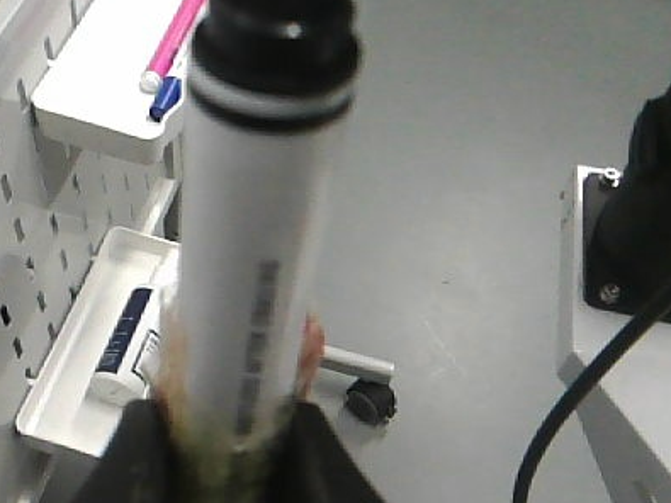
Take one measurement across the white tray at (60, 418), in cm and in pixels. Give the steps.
Physical size ~ 20.2 cm
Edges: (52, 450), (156, 238)
Apparent size = sqrt((156 - 52)**2 + (450 - 238)**2) = 236 px
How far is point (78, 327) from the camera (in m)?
0.685
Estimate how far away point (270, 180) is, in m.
0.073
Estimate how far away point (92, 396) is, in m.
0.649
